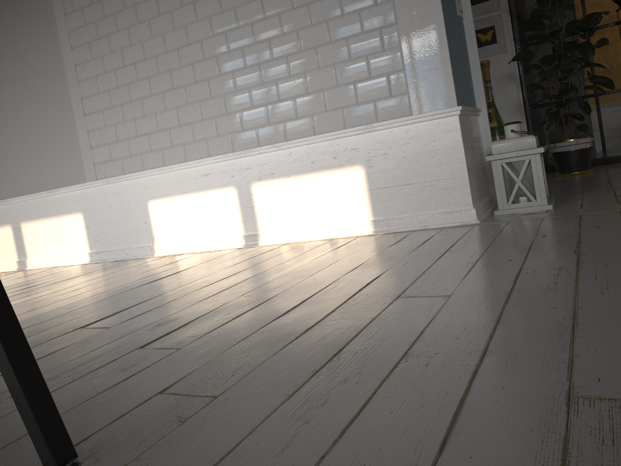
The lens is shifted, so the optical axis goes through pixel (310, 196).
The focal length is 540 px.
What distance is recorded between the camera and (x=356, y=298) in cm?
164

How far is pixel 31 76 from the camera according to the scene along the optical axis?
4.12 m

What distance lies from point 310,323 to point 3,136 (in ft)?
12.9

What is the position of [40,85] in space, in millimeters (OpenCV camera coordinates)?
(-2052, -845, 4084)

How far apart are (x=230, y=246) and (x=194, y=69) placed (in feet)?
3.75

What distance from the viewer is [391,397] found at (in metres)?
0.93

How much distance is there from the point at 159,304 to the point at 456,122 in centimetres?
167

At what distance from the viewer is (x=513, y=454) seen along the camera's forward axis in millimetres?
704

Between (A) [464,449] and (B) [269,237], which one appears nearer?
(A) [464,449]

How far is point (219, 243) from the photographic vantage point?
3.47 m

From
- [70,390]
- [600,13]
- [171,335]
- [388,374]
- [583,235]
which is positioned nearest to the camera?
[388,374]

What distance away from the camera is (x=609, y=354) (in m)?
0.95

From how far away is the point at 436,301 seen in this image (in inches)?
57.7

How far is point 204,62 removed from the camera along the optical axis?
3338 mm

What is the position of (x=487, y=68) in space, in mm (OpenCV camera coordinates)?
(1606, -1163, 4874)

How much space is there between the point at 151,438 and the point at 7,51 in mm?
4195

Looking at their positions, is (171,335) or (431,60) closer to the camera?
(171,335)

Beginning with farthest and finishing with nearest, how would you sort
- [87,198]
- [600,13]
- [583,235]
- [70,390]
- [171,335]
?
1. [600,13]
2. [87,198]
3. [583,235]
4. [171,335]
5. [70,390]

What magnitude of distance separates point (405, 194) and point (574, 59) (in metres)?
2.38

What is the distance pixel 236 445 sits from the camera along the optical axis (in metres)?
0.85

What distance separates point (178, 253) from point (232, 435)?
283 cm

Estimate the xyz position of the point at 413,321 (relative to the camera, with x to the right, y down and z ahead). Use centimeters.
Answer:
(25, 31, 132)

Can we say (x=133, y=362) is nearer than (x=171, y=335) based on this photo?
Yes
